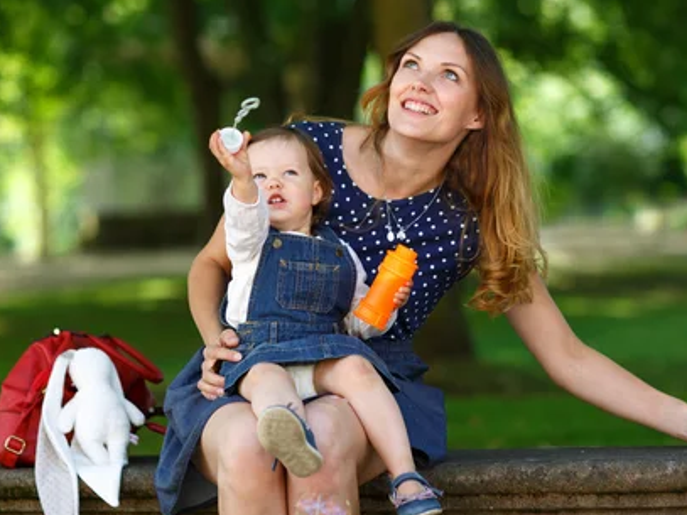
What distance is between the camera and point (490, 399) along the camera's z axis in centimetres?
1002

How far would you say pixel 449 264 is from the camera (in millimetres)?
4384

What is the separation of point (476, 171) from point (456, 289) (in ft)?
24.2

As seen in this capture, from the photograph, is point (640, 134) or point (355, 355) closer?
point (355, 355)

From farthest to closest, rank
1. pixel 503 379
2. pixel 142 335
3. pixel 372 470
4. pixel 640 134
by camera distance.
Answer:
pixel 640 134, pixel 142 335, pixel 503 379, pixel 372 470

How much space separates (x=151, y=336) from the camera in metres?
15.4

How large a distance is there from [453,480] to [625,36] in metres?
15.6

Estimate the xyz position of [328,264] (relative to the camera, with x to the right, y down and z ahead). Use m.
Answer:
(-0.04, 0.02, 4.07)

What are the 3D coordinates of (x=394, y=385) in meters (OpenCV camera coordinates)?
(0.13, 0.33, 4.05)

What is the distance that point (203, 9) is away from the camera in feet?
69.2

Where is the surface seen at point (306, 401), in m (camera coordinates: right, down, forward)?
(-0.09, 0.35, 3.87)

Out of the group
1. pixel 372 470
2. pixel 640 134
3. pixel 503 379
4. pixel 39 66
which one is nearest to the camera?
pixel 372 470

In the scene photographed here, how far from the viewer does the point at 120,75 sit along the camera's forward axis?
75.8 feet

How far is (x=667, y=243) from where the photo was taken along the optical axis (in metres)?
33.7

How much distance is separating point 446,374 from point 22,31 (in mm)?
12901

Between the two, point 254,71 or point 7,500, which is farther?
point 254,71

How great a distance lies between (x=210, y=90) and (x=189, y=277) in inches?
554

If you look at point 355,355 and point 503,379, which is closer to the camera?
point 355,355

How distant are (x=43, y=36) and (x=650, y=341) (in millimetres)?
10873

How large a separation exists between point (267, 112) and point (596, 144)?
110 feet

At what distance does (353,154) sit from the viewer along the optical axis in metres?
4.51

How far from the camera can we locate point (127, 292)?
22638mm

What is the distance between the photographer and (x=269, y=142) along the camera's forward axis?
423 cm
